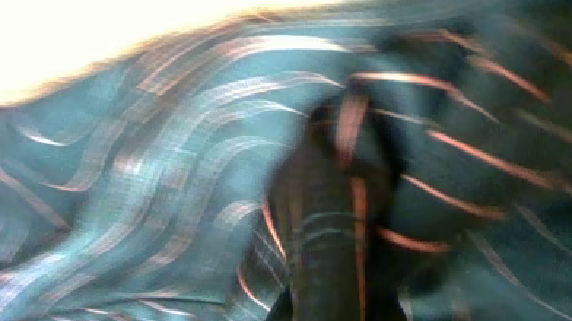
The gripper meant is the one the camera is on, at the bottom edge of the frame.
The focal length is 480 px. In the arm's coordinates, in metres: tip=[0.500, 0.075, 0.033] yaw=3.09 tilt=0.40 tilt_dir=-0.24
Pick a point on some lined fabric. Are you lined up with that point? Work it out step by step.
Lined fabric: at (420, 197)
Going straight down, the gripper lands at: (358, 240)
Gap right in the picture ≈ 0.014 m
Gap up in the picture ≈ 0.014 m
Picture right, in the arm's axes = (cos(yaw), sin(yaw)) = (cos(3.09), sin(3.09)) = (-0.999, 0.052)
Picture up, in the arm's axes = (-sin(yaw), cos(yaw)) = (-0.052, -0.999)
Move = gap right × picture right + gap up × picture up = 0.014 × (-0.999, 0.052) + 0.014 × (-0.052, -0.999) = (-0.015, -0.013) m
Goal = tip + move = (0.500, 0.075) + (-0.015, -0.013) = (0.485, 0.062) m
Distance to move = √((-0.015)² + (-0.013)²) = 0.01985 m
Lined up (within 0.02 m)? 0.01985 < 0.02, so yes
